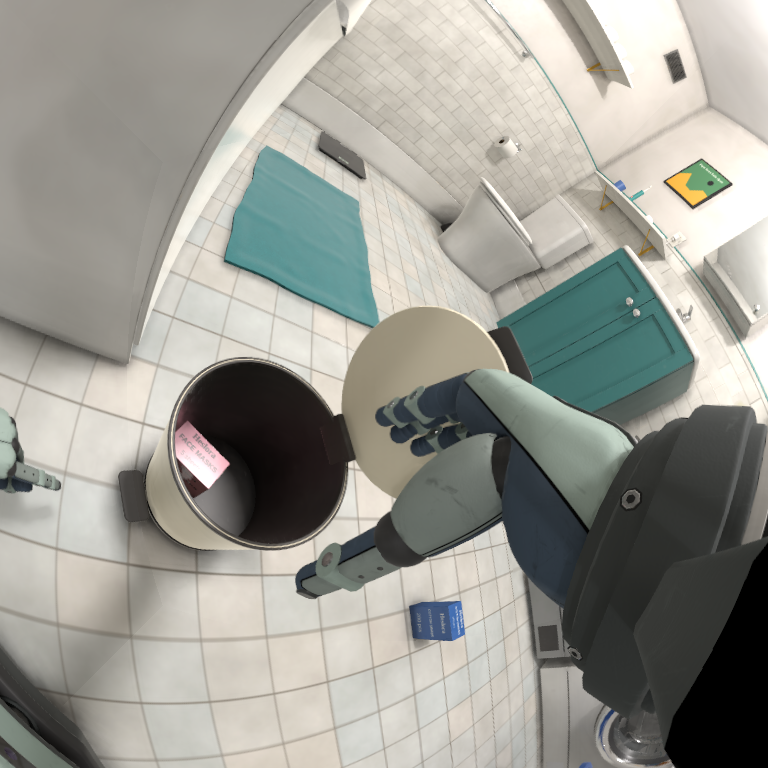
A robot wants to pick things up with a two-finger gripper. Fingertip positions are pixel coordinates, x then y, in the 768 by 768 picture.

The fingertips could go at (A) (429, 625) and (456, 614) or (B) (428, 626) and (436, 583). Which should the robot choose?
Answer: A

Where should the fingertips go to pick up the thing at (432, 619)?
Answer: [[441, 642], [446, 600]]

